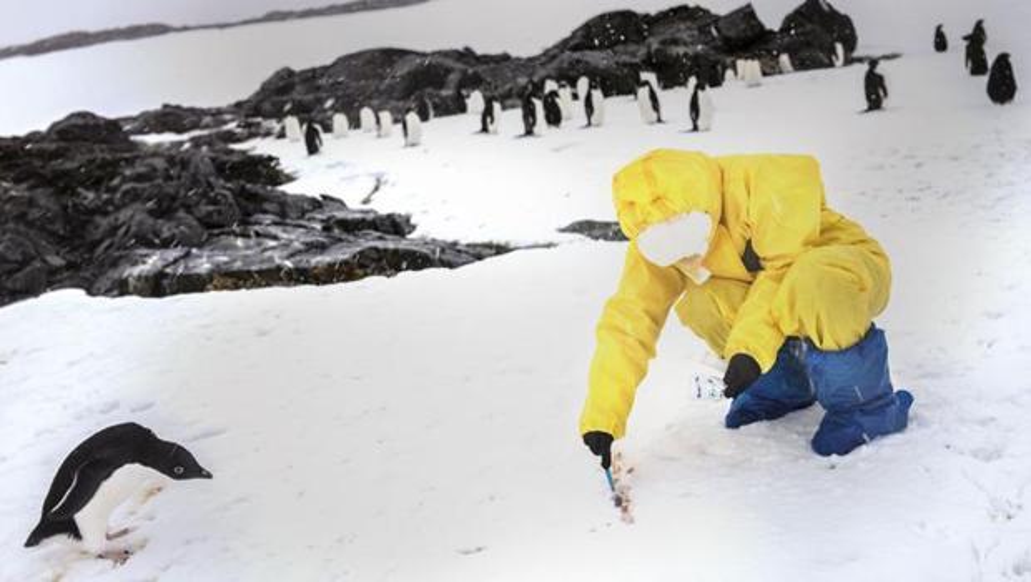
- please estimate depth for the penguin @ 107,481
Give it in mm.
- About 4675 millimetres.
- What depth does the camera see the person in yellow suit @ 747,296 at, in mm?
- About 4376 millimetres.
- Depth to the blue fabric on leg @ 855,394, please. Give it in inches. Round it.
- About 167 inches.
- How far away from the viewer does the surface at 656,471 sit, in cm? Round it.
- About 451 centimetres.
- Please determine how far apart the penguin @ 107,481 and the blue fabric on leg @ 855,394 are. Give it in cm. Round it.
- About 246 centimetres.
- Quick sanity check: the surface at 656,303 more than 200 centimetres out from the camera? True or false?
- True.
